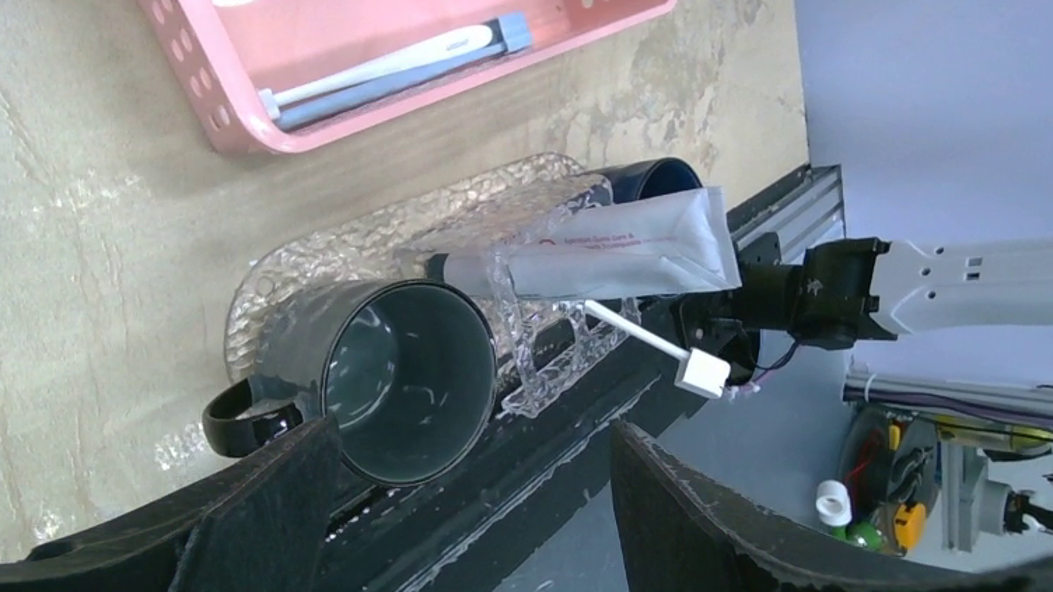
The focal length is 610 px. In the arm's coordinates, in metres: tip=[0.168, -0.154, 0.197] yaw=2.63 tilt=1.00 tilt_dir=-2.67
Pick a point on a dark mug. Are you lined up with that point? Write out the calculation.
Dark mug: at (378, 353)
Where the gripper would land if lowered straight down: (228, 361)
Offset right in the image: about 0.073 m
Offset up in the image: about 0.001 m
Image right, in the arm's axes = (cos(yaw), sin(yaw)) = (cos(2.63), sin(2.63)) = (-0.872, 0.490)
Image up, in the arm's axes = (-sin(yaw), cos(yaw)) = (-0.490, -0.872)
Move = offset right * image right + offset up * image up = 0.073 * (-0.872, 0.490) + 0.001 * (-0.490, -0.872) = (-0.064, 0.035) m
Target = tip + move = (0.168, -0.154) + (-0.064, 0.035) = (0.104, -0.119) m
Distance to move = sqrt((-0.064)^2 + 0.035^2) = 0.073 m
Lined up (within 0.02 m)? 0.073 >= 0.02, so no
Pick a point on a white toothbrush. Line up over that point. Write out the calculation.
White toothbrush: at (457, 42)
Where the gripper would land if lowered straight down: (228, 361)
Offset right in the image: about 0.130 m
Offset up in the image: about 0.182 m
Image right, in the arm's axes = (cos(yaw), sin(yaw)) = (cos(2.63), sin(2.63)) = (-0.872, 0.490)
Image up, in the arm's axes = (-sin(yaw), cos(yaw)) = (-0.490, -0.872)
Move = offset right * image right + offset up * image up = 0.130 * (-0.872, 0.490) + 0.182 * (-0.490, -0.872) = (-0.203, -0.095) m
Target = tip + move = (0.168, -0.154) + (-0.203, -0.095) = (-0.035, -0.249) m
Distance to move = sqrt((-0.203)^2 + (-0.095)^2) = 0.224 m
Lined up before the move (within 0.02 m)? 0.224 >= 0.02, so no
